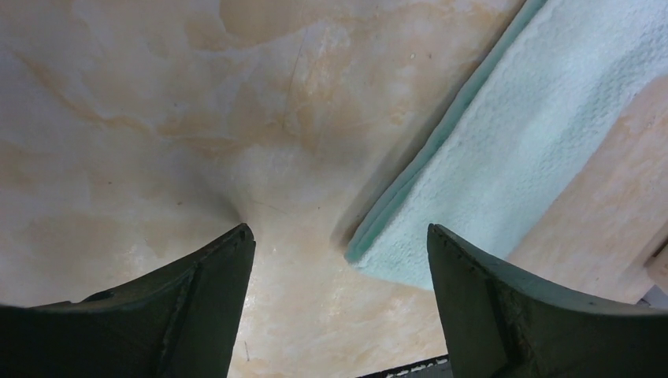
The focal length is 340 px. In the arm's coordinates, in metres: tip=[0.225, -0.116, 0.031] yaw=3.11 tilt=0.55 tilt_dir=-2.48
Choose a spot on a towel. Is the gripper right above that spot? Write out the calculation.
Towel: at (578, 54)
Where the gripper would land: (318, 205)
Gap right in the picture ≈ 0.145 m
Gap up in the picture ≈ 0.063 m
Picture right, in the arm's axes = (cos(yaw), sin(yaw)) = (cos(3.11), sin(3.11)) = (-1.000, 0.032)
Picture up, in the arm's axes = (-sin(yaw), cos(yaw)) = (-0.032, -1.000)
Move = gap right · picture right + gap up · picture up = 0.145 · (-1.000, 0.032) + 0.063 · (-0.032, -1.000) = (-0.147, -0.058) m
Goal = tip + move = (0.225, -0.116) + (-0.147, -0.058) = (0.078, -0.174) m
Distance to move = √((-0.147)² + (-0.058)²) = 0.158 m
Lined up (within 0.02 m)? 0.158 ≥ 0.02, so no
